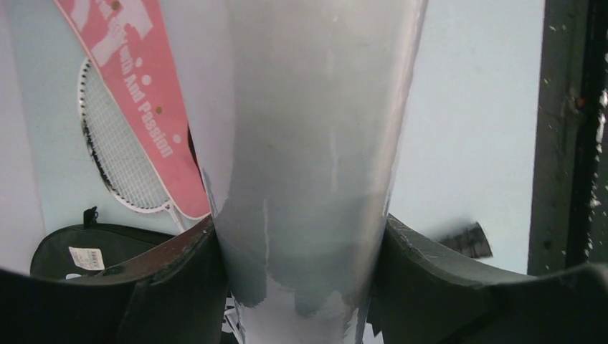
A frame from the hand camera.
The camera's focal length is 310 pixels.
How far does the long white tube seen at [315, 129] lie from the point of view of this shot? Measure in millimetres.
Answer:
63 mm
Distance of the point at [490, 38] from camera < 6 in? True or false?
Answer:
false
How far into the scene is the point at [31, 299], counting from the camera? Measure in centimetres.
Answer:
4.1 cm
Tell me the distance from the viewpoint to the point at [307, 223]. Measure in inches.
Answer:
3.1 in
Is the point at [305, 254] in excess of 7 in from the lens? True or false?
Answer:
false
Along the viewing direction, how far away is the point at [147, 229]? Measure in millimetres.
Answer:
434 mm
